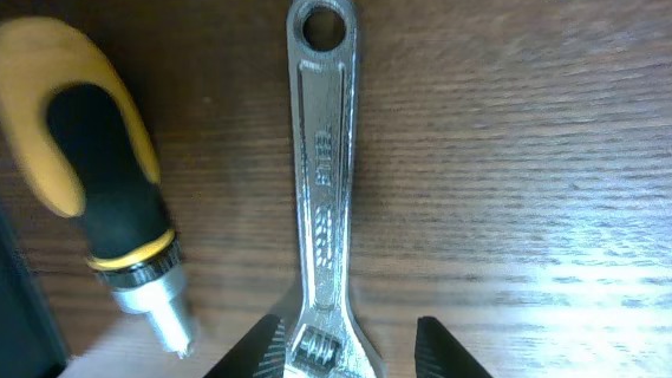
Q1. Is the surface at x=79, y=234 in front of the surface at x=220, y=125, as seen from the camera? (yes/no)
A1. No.

Q2. how far apart the surface at x=478, y=328 and the surface at x=524, y=234
[mm] Digits only.
A2. 38

Q3. distance camera the surface at x=495, y=34
[mm] Digits only.
A3. 92

Q4. Compared with the surface at x=660, y=313, is the surface at x=89, y=301 closer to the camera? (yes/no)
A4. No.

Q5. Now find how far the surface at x=89, y=301 is from the surface at x=660, y=313. [mm] Digits only.
A5. 208

Q6. Camera-to-surface at x=478, y=328 range? [mm] Digits only.
A6. 126

Q7. Length of the straight line joining the surface at x=495, y=34 and the surface at x=220, y=125? [mm] Digits only.
A7. 80

Q8. Checking: how far is the surface at x=524, y=234 from my camera right now? [mm] Digits only.
A8. 110

